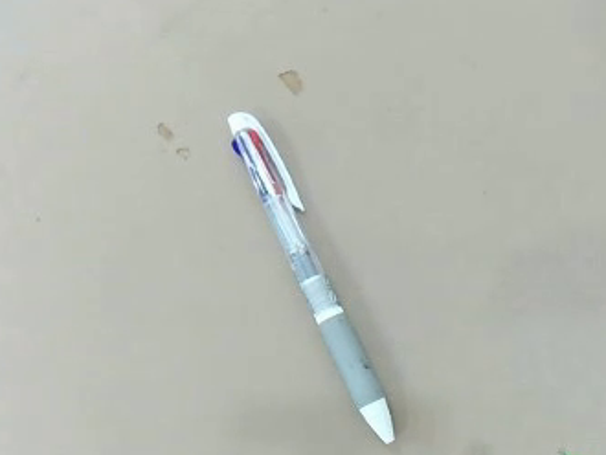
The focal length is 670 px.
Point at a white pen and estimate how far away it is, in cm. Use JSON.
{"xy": [309, 276], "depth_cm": 24.7}
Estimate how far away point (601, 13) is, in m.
0.245
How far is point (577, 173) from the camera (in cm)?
24.1
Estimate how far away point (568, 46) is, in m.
0.246
